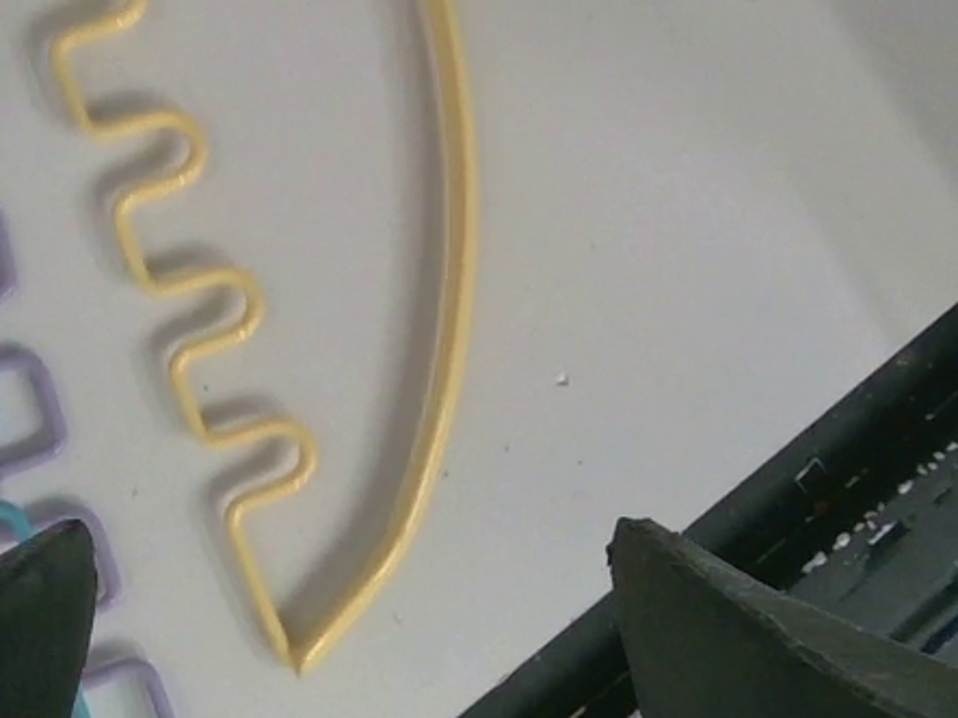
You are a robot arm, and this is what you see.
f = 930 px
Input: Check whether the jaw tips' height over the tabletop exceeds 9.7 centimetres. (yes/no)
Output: Yes
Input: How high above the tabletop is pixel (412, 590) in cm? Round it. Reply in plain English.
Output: It's 0 centimetres up.
